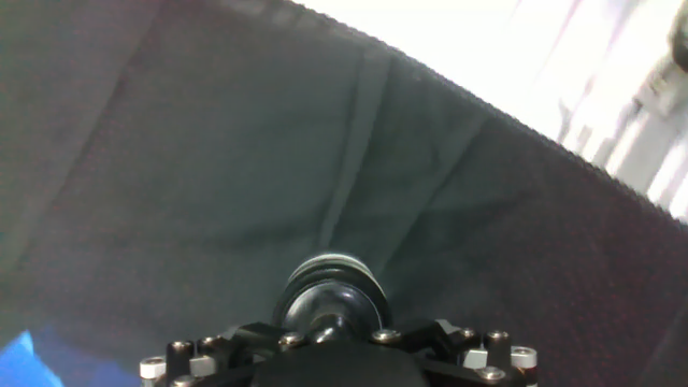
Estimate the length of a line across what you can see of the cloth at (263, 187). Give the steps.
True size: about 46.7 cm
Endpoints: (20, 179), (649, 202)
Apparent size = sqrt((649 - 20)^2 + (202 - 179)^2) = 629 px
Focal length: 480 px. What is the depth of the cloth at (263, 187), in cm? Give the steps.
Depth = focal length * true size / apparent size = 480 * 46.7 / 629 = 35.6 cm
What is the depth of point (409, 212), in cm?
36.2
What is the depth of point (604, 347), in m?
0.365
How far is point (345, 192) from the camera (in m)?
0.361
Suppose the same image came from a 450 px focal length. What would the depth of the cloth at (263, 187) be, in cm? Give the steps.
Depth = focal length * true size / apparent size = 450 * 46.7 / 629 = 33.4 cm
